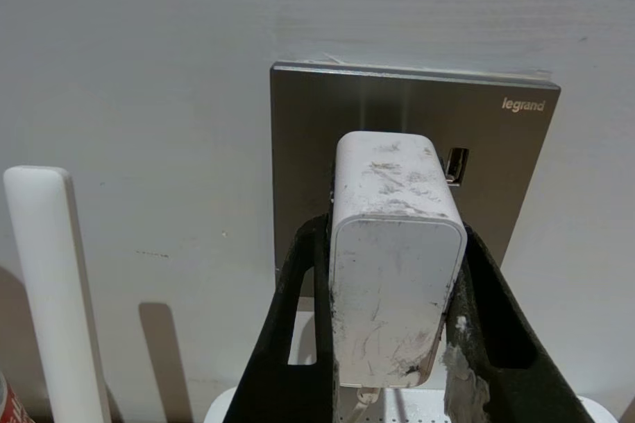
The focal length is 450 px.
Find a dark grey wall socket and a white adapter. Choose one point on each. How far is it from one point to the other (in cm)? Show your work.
Dark grey wall socket: pixel (413, 111), depth ≈ 14.7 cm
White adapter: pixel (396, 270), depth ≈ 10.2 cm
Gap across the image ≈ 5.0 cm
Depth gap = 14.7 − 10.2 = 4.5 cm
Total distance = √(gap across the image² + depth gap²) = √(5.0² + 4.5²) = 6.7 cm
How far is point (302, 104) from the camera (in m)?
0.144
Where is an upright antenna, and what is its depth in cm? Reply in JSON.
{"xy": [49, 305], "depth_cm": 11.8}
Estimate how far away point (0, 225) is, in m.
0.178
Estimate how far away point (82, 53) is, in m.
0.145
